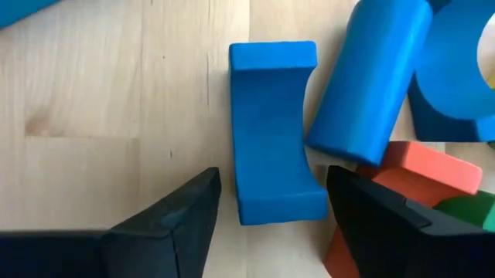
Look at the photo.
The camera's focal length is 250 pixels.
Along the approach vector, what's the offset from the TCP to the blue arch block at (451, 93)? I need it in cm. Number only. 0.9
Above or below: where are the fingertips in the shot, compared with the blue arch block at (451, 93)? below
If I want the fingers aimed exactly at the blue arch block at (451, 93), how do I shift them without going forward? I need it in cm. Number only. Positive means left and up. [-7.6, 3.8]
